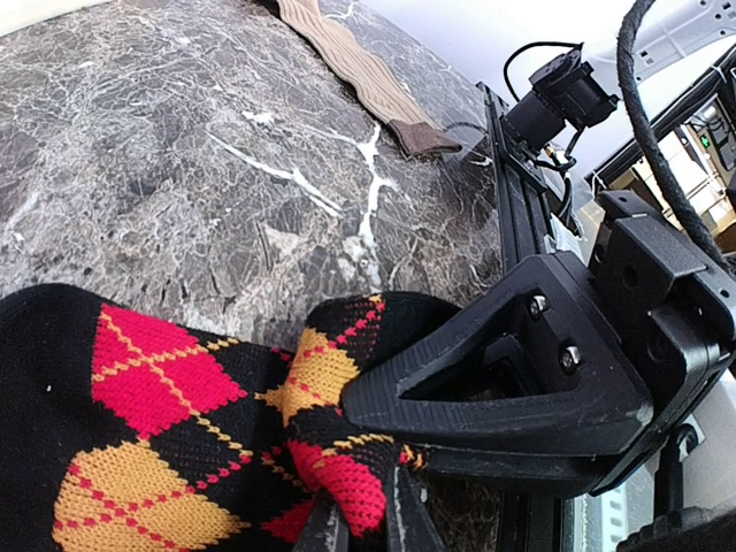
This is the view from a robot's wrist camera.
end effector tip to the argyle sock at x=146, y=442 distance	6 cm
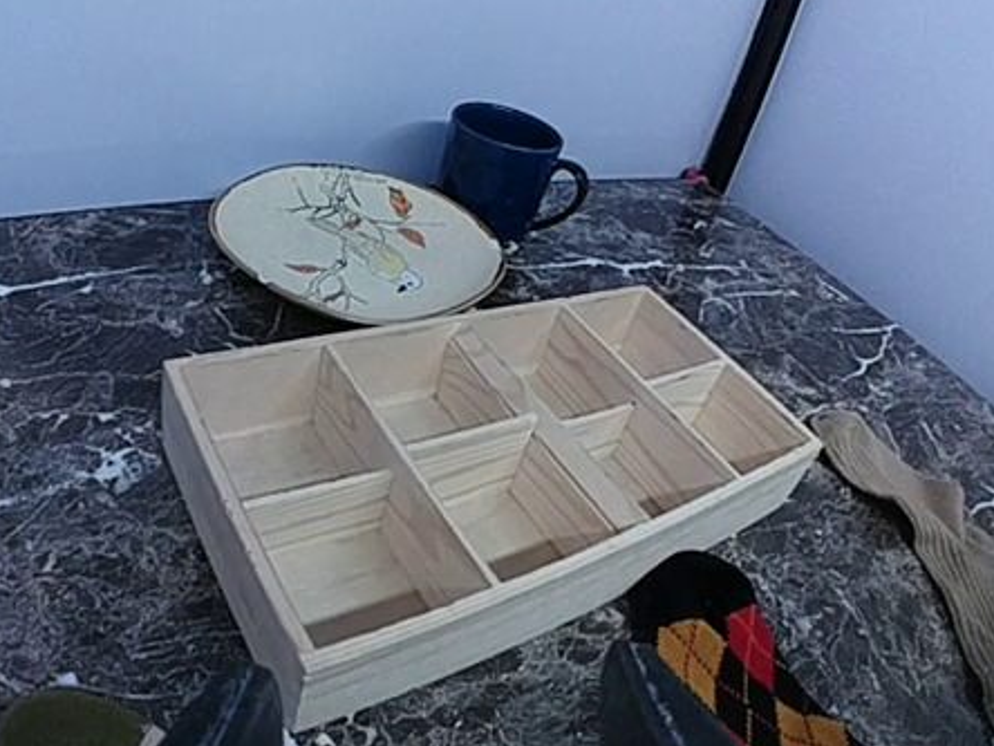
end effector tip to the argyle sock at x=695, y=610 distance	27 cm
